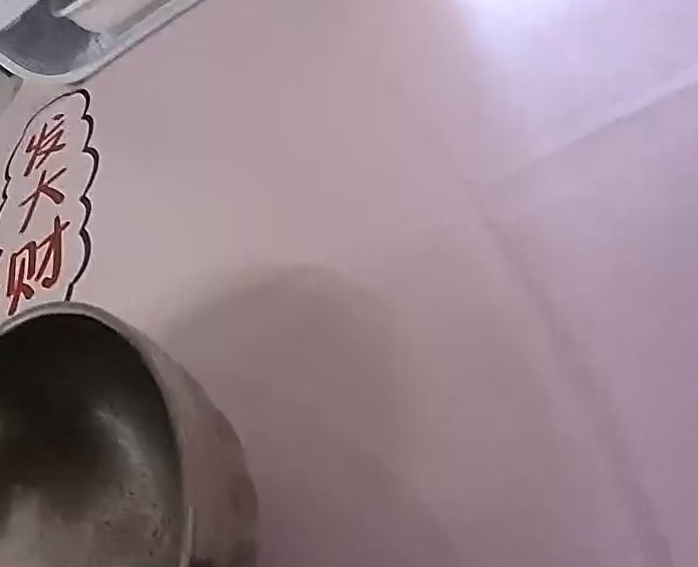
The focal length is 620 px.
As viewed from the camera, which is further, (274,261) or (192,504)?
(274,261)

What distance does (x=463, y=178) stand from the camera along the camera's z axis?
0.197 metres

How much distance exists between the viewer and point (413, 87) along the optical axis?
232 mm

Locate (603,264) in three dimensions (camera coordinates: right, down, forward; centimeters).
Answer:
(7.1, -0.8, 16.2)

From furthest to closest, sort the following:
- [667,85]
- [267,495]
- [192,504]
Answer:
[667,85] > [267,495] > [192,504]

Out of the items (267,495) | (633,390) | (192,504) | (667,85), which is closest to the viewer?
(192,504)

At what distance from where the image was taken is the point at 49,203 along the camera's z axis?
308mm

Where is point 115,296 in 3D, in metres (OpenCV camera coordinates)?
(-0.094, 0.003, 0.237)

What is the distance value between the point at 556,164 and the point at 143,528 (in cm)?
16.3

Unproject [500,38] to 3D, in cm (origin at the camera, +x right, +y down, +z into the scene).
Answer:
(6.4, -10.0, 22.9)

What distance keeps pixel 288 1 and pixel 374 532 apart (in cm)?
27.9

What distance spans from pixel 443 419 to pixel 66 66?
1.147 ft

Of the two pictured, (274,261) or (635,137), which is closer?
(635,137)

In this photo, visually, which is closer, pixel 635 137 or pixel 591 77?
pixel 635 137

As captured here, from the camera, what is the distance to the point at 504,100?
20.9cm

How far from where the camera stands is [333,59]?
26.3 centimetres

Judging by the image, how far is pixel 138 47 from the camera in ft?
1.214

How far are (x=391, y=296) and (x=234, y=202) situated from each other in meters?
0.085

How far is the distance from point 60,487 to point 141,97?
0.241 metres

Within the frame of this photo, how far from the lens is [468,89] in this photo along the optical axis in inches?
8.63

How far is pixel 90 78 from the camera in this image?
378mm

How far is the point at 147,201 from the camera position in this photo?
0.264 m

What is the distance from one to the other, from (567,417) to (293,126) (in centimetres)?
16.0
